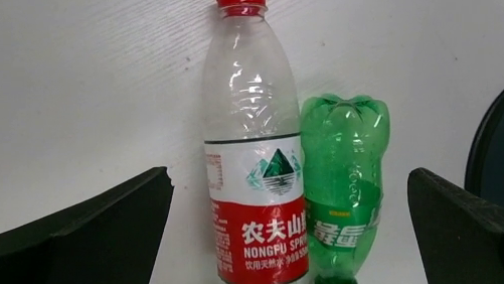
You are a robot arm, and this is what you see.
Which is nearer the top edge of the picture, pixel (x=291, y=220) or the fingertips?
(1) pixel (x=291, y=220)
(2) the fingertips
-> (2)
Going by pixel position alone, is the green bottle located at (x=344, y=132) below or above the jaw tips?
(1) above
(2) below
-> (1)
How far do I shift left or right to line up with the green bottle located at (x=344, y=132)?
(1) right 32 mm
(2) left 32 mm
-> (1)
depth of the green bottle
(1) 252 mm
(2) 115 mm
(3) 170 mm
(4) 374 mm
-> (1)
